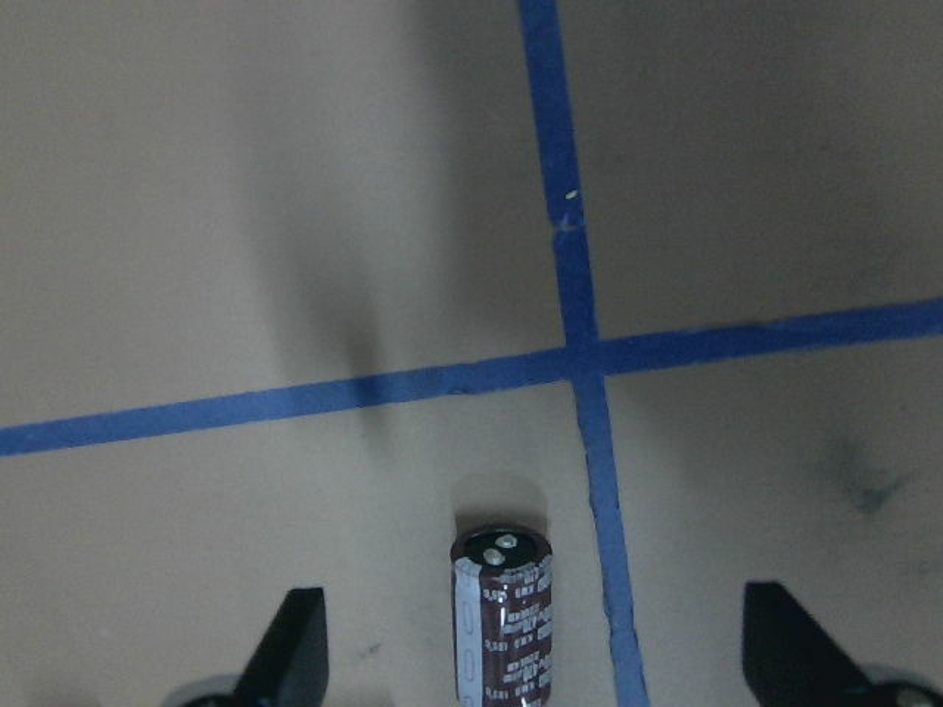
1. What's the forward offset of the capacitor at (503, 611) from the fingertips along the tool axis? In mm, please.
38
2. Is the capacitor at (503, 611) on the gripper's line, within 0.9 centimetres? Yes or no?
No
